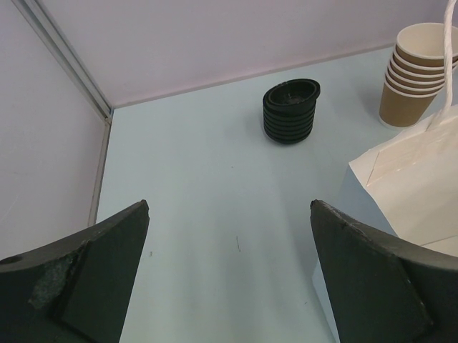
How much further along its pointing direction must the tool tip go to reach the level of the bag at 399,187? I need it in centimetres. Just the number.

6.5

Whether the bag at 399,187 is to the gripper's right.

yep

